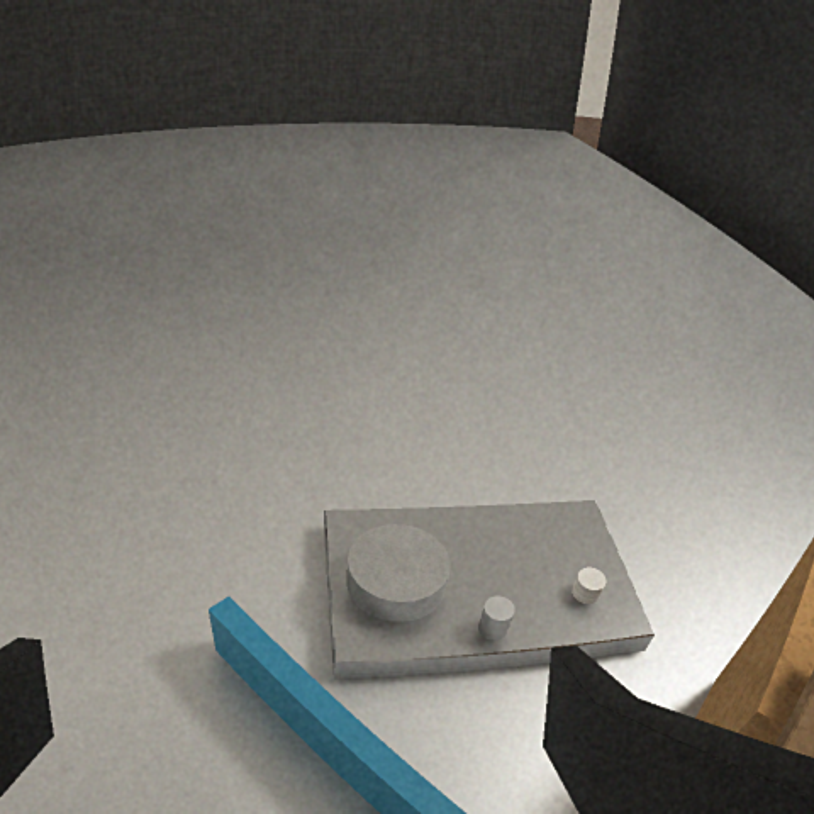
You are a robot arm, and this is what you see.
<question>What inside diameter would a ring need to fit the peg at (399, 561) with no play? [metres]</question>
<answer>0.03 metres</answer>
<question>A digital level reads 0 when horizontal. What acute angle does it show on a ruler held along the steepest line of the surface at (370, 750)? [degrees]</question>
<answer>0°</answer>
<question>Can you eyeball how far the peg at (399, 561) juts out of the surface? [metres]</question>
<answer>0.01 metres</answer>
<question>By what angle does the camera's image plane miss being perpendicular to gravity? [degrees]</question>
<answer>54°</answer>
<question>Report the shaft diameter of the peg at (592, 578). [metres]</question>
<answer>0.01 metres</answer>
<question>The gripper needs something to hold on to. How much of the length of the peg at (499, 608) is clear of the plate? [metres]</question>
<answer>0.01 metres</answer>
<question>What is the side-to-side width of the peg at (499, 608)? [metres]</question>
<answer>0.01 metres</answer>
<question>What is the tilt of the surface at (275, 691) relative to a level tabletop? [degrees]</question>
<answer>89°</answer>
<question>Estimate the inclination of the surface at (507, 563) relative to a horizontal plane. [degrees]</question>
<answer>0°</answer>
